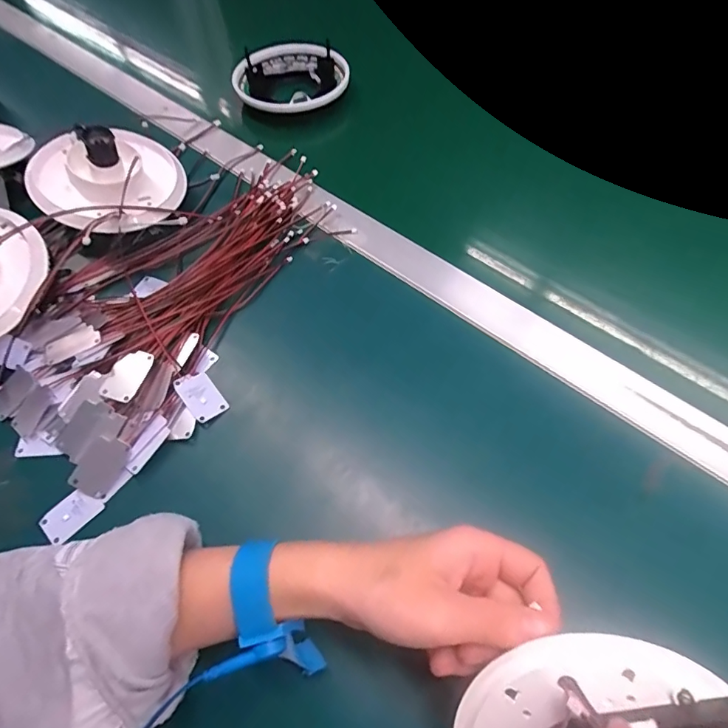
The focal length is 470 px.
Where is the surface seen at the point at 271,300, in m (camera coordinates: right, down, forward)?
(-0.078, -0.053, 0.395)

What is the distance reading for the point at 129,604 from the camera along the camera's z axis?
0.213m

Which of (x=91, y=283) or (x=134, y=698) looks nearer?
(x=134, y=698)

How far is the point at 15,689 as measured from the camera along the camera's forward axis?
0.677 ft

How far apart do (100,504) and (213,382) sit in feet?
0.360

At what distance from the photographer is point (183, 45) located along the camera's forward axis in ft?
4.047

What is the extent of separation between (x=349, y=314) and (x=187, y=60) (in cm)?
129.5

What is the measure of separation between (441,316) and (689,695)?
282 mm

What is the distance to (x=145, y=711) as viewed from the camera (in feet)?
0.715

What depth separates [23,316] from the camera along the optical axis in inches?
13.72

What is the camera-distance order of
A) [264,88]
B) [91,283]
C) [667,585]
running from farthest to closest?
[264,88]
[91,283]
[667,585]

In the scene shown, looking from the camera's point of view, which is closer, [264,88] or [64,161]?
[64,161]

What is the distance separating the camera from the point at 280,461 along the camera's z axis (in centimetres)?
32.8

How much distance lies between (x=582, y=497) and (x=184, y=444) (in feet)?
0.966

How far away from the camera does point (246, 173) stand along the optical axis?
1.562 ft

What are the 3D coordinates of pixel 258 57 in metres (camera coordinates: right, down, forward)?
(-0.125, -0.361, 0.549)

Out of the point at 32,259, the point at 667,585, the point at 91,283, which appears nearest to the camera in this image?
the point at 667,585

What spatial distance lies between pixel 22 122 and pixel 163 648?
1.910 feet

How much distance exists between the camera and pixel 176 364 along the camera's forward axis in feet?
1.164

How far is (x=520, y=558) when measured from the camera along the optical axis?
225 mm

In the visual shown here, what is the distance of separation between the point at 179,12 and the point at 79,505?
1.303m

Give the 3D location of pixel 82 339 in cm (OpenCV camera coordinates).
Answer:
(-21.5, -1.9, 35.5)

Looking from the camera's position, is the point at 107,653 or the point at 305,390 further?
the point at 305,390
